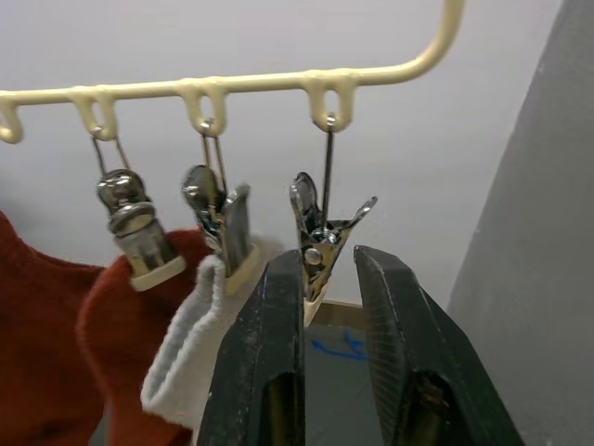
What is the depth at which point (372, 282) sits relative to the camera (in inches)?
3.35

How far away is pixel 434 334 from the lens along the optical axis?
0.068 meters

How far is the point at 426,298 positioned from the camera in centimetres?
7.6

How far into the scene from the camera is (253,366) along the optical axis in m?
0.062

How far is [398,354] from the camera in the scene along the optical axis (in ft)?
0.215

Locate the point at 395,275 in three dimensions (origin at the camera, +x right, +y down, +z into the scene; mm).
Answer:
(22, 12, 82)

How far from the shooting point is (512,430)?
5.6 centimetres

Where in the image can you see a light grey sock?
[190,358]

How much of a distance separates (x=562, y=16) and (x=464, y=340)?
79.4 centimetres

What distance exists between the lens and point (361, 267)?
9.6 cm

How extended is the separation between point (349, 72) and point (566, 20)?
702 millimetres

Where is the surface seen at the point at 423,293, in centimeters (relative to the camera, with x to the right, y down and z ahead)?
(2.7, 1.6, 7.7)

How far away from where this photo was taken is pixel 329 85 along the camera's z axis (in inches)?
5.56

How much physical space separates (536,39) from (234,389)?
821mm

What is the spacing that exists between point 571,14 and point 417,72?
67.8cm
